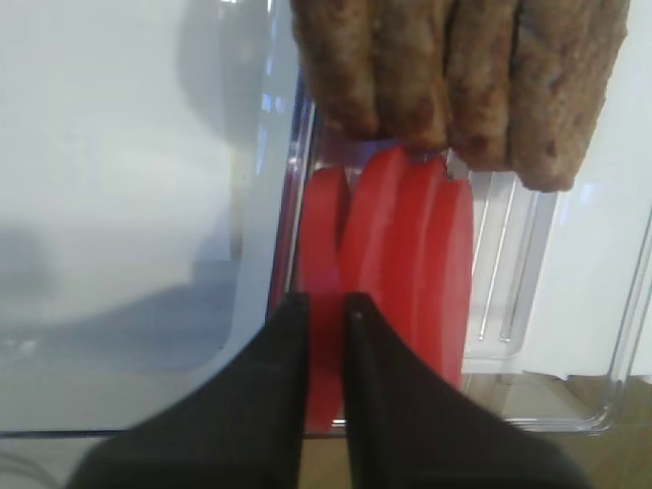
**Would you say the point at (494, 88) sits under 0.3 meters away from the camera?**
Yes

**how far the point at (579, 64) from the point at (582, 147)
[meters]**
0.048 meters

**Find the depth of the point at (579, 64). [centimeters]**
14.2 centimeters

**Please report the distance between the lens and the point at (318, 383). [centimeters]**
11.7 centimeters

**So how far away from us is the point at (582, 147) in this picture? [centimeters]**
18.1 centimeters

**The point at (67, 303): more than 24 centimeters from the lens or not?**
No

